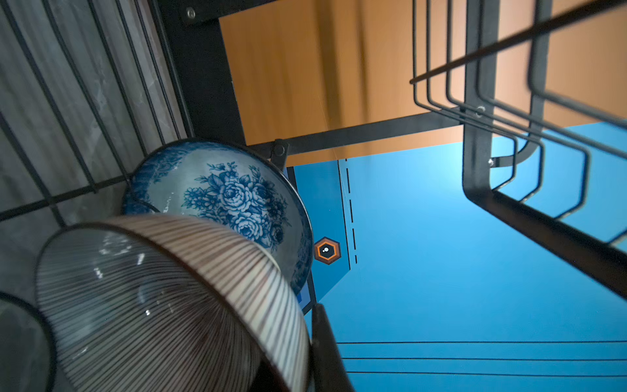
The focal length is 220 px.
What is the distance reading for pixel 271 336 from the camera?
5.6 centimetres

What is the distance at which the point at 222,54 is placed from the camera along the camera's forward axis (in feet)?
0.549

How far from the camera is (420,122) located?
158 mm

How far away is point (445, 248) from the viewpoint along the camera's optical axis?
0.325m

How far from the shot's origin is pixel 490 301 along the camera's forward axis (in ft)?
1.119

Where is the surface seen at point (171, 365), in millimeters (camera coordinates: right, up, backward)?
(-62, -76, -101)

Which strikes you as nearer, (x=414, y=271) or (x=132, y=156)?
(x=132, y=156)

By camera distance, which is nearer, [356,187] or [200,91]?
[200,91]

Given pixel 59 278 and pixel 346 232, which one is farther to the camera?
pixel 346 232

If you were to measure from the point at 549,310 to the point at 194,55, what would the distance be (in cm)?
55.3

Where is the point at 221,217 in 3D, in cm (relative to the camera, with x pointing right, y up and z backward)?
(-6.9, -2.1, -18.0)

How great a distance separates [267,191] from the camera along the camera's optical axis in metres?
0.168

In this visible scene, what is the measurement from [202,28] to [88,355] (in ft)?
0.627

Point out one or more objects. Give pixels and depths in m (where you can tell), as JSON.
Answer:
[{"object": "pinkish striped bowl", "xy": [152, 298]}, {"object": "blue-white floral bowl", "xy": [230, 197], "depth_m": 0.175}]

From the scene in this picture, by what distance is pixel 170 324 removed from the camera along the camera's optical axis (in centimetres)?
10.6

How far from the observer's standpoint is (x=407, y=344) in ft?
1.274

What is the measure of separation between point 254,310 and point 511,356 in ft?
1.727

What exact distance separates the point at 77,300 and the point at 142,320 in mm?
26
